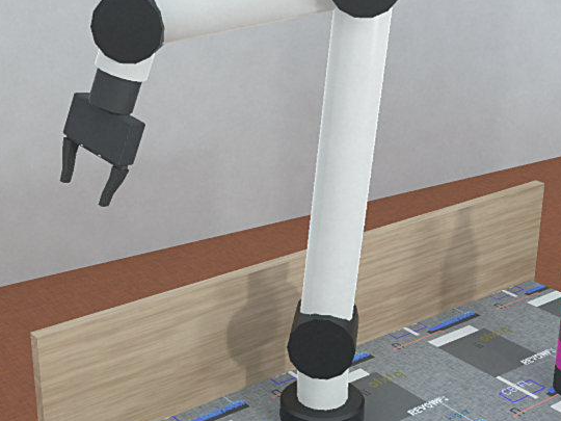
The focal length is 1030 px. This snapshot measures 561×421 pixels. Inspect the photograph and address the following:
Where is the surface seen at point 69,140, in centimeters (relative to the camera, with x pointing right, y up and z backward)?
(-28.9, 9.5, -139.8)

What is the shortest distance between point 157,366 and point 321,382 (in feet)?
0.758

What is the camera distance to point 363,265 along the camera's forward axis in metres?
1.642

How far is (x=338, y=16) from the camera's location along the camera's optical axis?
49.49 inches

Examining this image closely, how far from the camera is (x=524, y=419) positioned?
4.881ft

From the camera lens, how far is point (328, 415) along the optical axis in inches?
56.15

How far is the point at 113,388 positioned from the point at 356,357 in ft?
1.416

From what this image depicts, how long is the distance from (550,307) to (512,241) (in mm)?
134

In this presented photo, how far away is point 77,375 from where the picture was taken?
135.9 centimetres

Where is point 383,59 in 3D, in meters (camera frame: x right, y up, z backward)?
(0.128, 0.187, -1.281)

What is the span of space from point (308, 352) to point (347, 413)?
11.2 centimetres

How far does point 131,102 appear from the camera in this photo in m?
1.349

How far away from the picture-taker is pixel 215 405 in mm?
1510

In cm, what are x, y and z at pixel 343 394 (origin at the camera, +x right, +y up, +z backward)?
(8.8, -25.8, -144.7)

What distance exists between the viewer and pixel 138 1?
1.272m

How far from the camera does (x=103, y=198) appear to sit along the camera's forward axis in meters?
1.377
